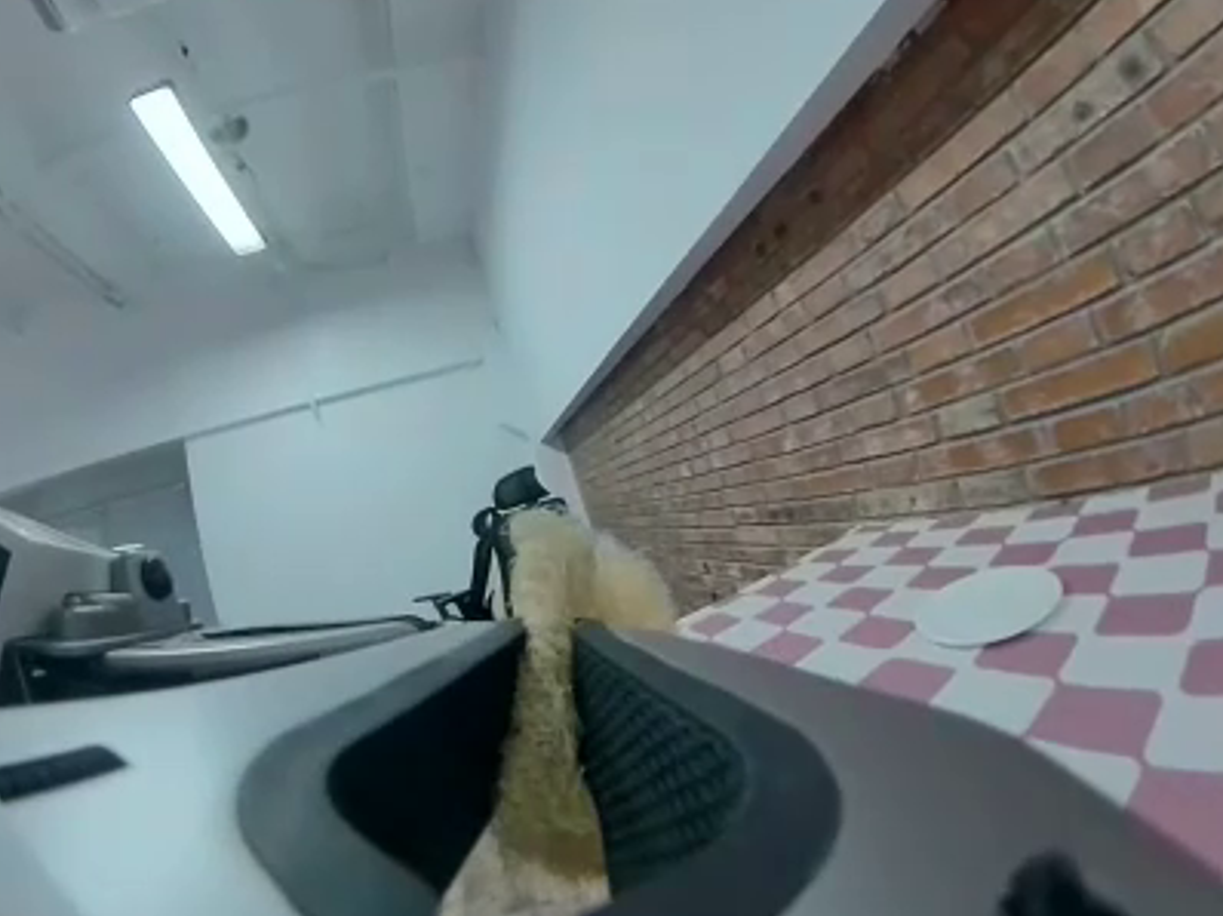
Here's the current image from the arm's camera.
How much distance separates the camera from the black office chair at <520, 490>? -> Roughly 2.255 m from the viewpoint.
